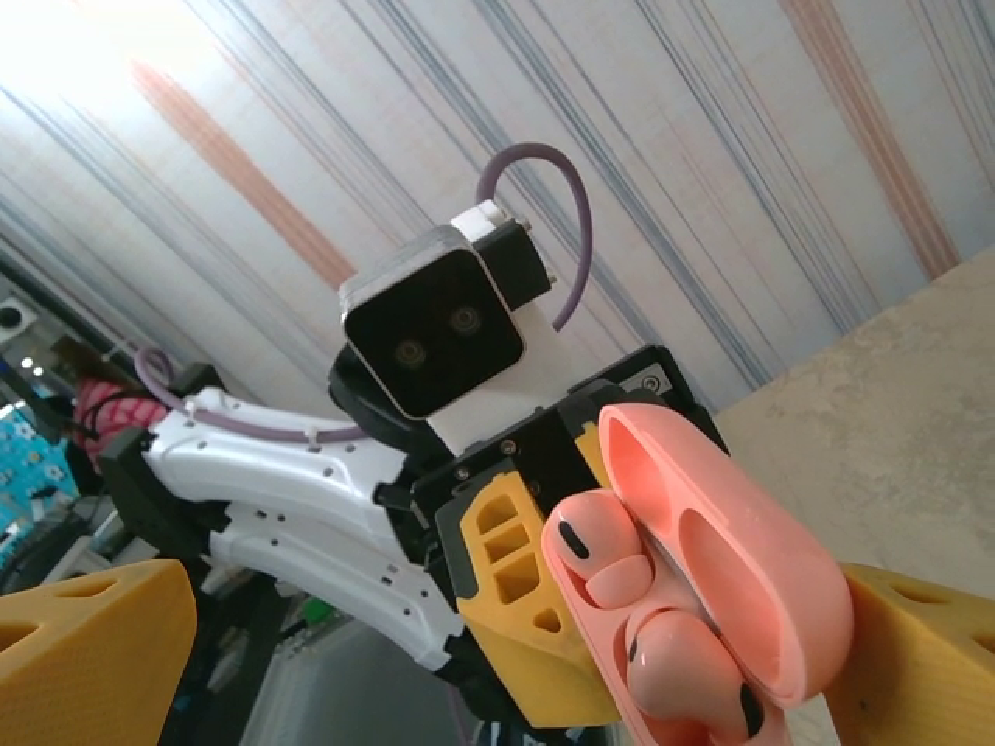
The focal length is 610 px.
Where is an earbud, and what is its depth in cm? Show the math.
Location: (686, 676)
Endpoints: (652, 715), (730, 655)
Span in the image = sqrt((730 - 652)**2 + (715 - 655)**2) = 98 px
Actual span ~ 1.4 cm
Depth = focal length * actual span / span in the image = 610 * 1.4 / 98 = 8.7 cm
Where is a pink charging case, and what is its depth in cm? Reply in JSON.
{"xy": [768, 630], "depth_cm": 8.1}
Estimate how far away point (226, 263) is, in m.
0.690
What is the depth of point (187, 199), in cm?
65.9
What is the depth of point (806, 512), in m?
0.514
